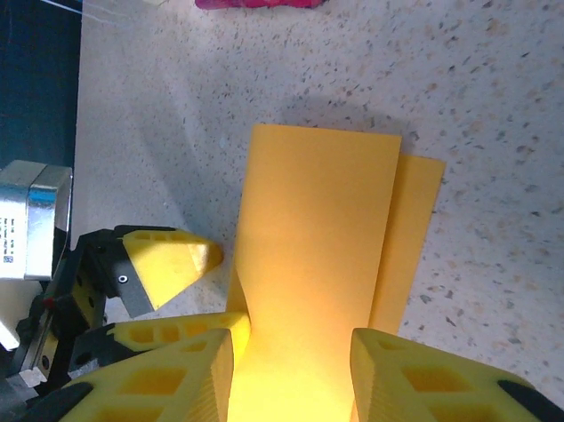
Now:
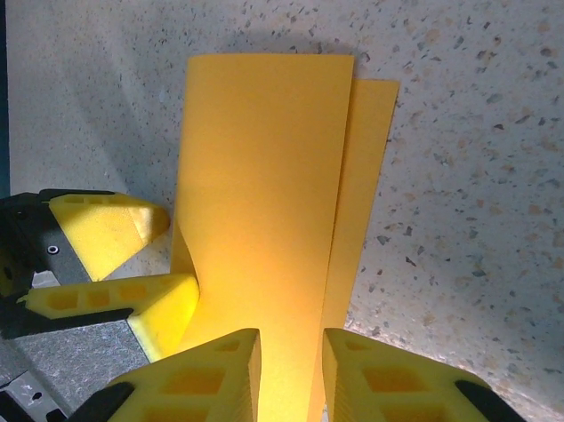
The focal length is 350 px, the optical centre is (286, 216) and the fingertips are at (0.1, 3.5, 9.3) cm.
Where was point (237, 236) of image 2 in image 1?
[291, 282]
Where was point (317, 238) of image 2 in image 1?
[364, 290]
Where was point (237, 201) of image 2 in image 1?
[293, 251]
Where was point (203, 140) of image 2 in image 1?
[262, 197]
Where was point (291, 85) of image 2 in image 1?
[346, 154]
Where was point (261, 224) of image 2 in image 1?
[313, 273]
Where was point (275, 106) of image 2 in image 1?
[330, 171]
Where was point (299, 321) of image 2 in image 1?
[343, 365]
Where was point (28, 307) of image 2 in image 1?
[115, 340]
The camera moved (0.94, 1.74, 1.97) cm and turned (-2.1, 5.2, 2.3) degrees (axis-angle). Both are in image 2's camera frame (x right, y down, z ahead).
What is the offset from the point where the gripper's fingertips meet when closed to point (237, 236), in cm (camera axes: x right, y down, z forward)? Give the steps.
Match in image 1: (291, 282)
Lens distortion: small
Without the rotation = (291, 282) rotated by (2.1, -5.2, -2.3) degrees = (262, 269)
Disparity in y = 269 − 236 = 33 px
Pixels from centre = 269 − 216 = 53 px
Depth = (focal length × move down − pixels from centre × move ahead) / disparity = (350 × 1.74 − 53 × 1.97) / 33 = (609 − 104.41) / 33 = 504.59 / 33 = 15.3 cm
Right of the camera = (x − centre x) × depth / focal length = (237 − 286) × 15.3 / 350 = -2.1 cm
Down from the camera = (y − centre y) × depth / focal length = (236 − 216) × 15.3 / 350 = 0.9 cm
Offset = (right, down, depth) − fingertips = (-2.1, 0.9, 15.3) − (0.1, 3.5, 9.3) = (-2.2, -2.6, 6.0) cm
Between the fingers? no
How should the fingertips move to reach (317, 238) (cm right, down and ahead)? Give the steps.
Match in image 1: (364, 290)
Lens distortion: small
Without the rotation = (364, 290) rotated by (2.1, -5.2, -2.3) degrees = (333, 273)
Disparity in y = 273 − 238 = 35 px
Pixels from centre = 273 − 216 = 57 px
Depth = (focal length × move down − pixels from centre × move ahead) / disparity = (350 × 1.74 − 57 × 1.97) / 35 = (609 − 112.29) / 35 = 496.71 / 35 = 14.2 cm
Right of the camera = (x − centre x) × depth / focal length = (317 − 286) × 14.2 / 350 = 1.3 cm
Down from the camera = (y − centre y) × depth / focal length = (238 − 216) × 14.2 / 350 = 0.9 cm
Offset = (right, down, depth) − fingertips = (1.3, 0.9, 14.2) − (0.1, 3.5, 9.3) = (1.2, -2.6, 4.9) cm
Between the fingers? no
